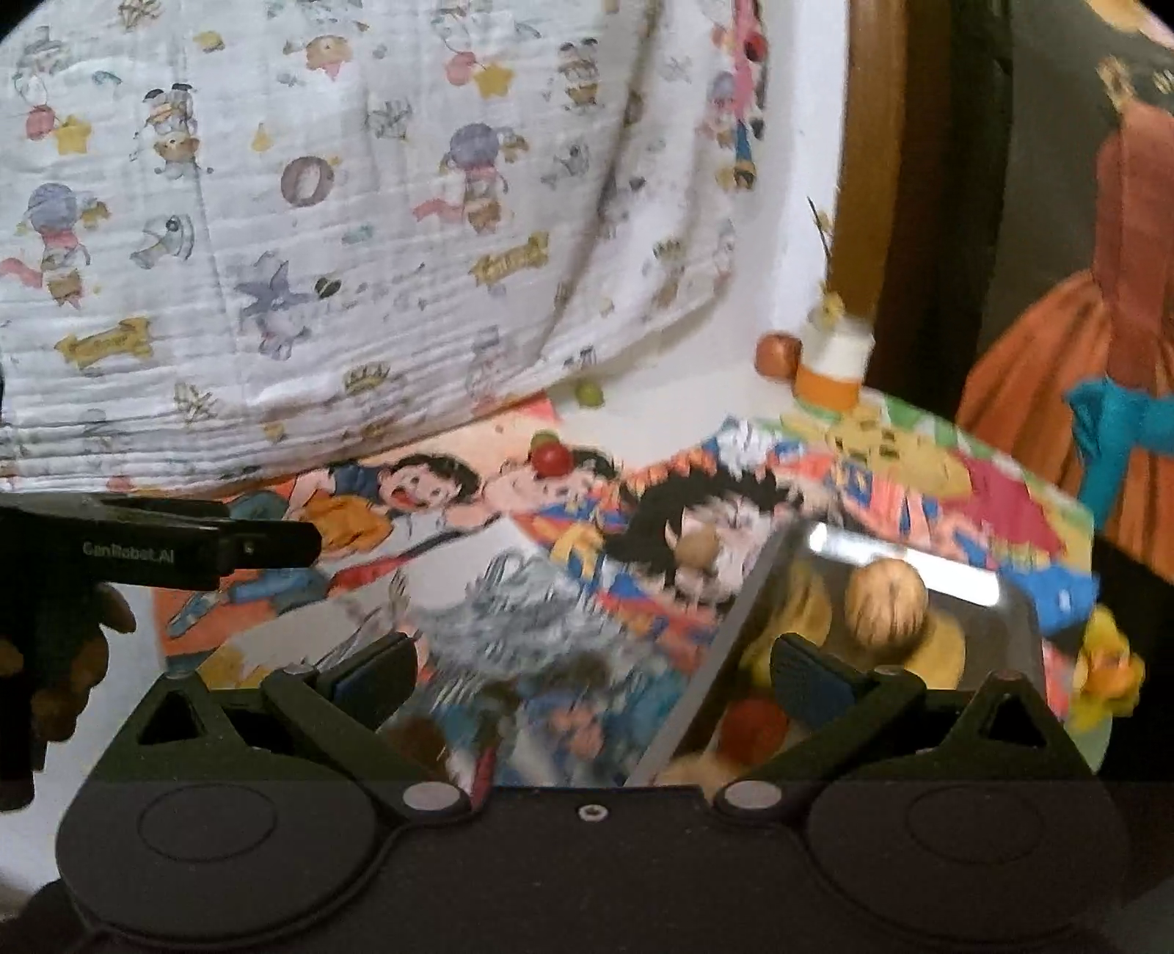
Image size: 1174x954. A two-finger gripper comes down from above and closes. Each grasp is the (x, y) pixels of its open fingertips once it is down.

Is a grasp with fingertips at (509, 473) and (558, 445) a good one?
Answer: No

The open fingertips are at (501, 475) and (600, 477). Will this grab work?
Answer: No

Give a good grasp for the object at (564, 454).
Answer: [[504, 465], [599, 468]]

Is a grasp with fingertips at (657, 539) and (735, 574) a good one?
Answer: Yes

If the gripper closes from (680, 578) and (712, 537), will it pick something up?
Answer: Yes

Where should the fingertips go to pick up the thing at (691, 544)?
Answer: [[648, 542], [745, 569]]

